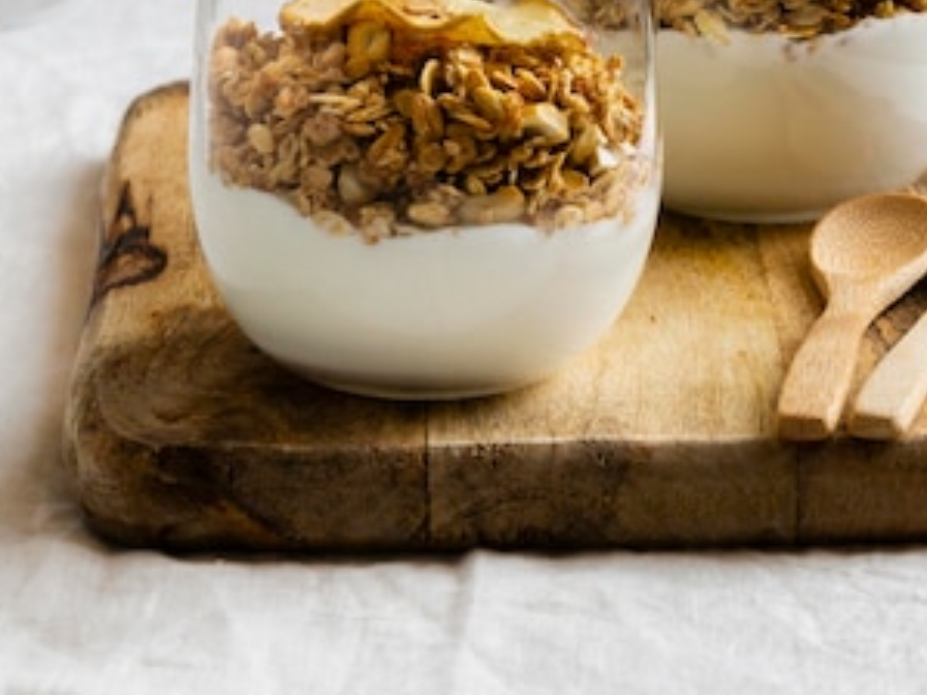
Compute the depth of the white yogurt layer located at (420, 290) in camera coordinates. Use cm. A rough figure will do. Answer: 73 centimeters
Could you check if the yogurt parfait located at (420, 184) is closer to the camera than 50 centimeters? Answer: no
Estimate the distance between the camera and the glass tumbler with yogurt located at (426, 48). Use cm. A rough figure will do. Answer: 73 centimeters
